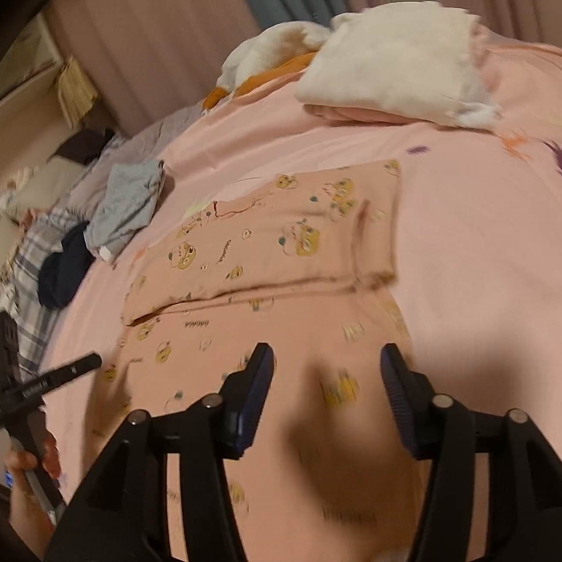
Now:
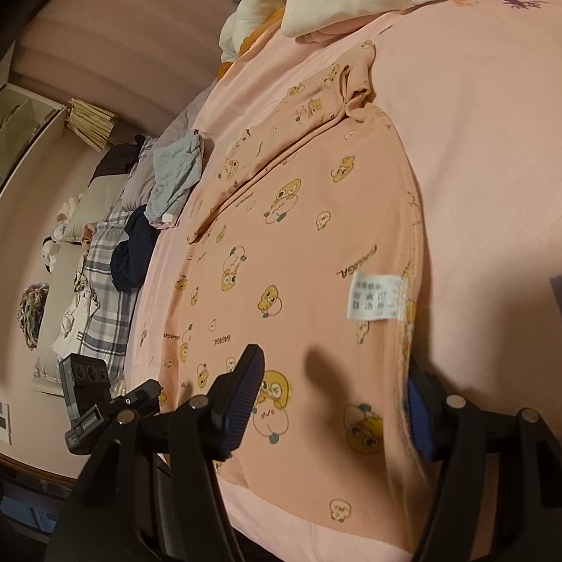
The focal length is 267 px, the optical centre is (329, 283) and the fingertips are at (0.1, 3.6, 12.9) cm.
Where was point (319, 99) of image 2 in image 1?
[317, 231]
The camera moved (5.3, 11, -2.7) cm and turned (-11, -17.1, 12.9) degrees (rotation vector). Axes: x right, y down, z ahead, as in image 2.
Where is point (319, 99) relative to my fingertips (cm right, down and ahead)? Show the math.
Match in image 1: (317, 231)
Lens distortion: too large to triangulate
Estimated depth ~ 24.2 cm
Right of the camera ~ -1.1 cm
Down from the camera ~ -20.2 cm
From the fingertips = (right, down, depth) - fingertips = (-1.1, -20.2, 24.2) - (0.1, 3.6, 12.9) = (-1.2, -23.8, 11.3) cm
Between the fingers? no
